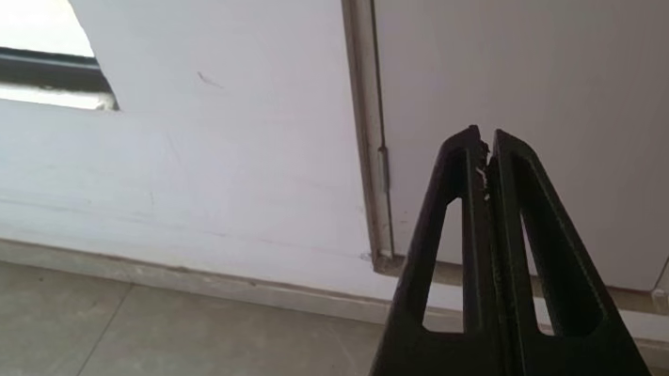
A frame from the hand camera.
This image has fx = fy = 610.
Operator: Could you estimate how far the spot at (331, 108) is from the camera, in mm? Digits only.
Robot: 934
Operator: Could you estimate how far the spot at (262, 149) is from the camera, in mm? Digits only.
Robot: 1043
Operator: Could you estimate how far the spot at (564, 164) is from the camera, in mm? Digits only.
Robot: 917
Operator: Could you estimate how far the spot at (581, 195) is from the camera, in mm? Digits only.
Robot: 953
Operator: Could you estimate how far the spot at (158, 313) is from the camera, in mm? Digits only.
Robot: 1424
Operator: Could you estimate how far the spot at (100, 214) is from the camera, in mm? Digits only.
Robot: 1334
